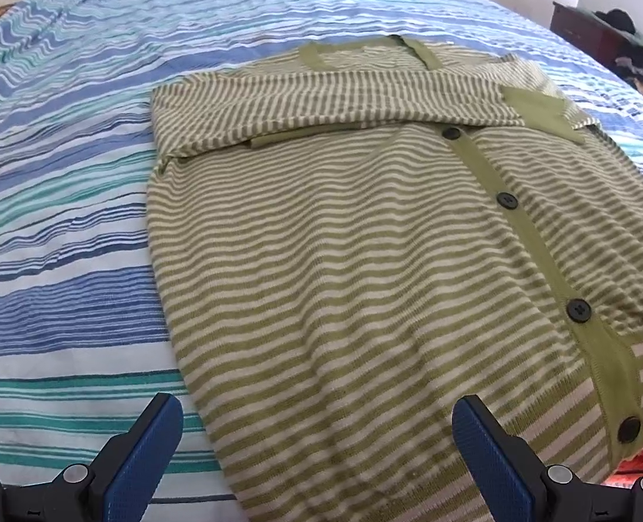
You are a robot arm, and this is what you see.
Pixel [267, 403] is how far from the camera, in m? It's about 0.128 m away.
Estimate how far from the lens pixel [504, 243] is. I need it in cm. About 17.4 cm from the camera.
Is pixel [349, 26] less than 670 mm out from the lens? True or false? true
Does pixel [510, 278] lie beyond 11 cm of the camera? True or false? true
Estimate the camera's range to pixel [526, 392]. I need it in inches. About 4.8 in.
